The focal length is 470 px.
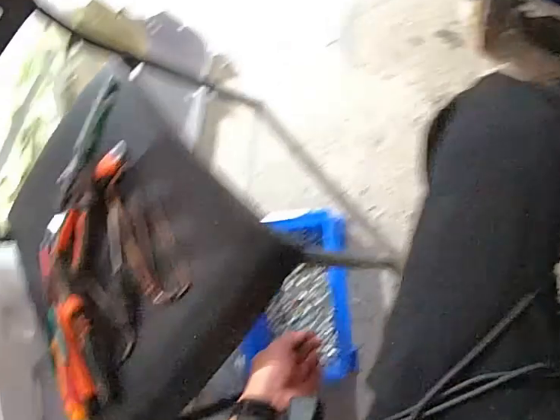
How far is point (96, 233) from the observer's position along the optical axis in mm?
570

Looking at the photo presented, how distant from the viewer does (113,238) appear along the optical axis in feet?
1.838

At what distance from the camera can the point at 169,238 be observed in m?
0.517

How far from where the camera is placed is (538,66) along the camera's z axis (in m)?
0.711

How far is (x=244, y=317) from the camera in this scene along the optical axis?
0.499 metres
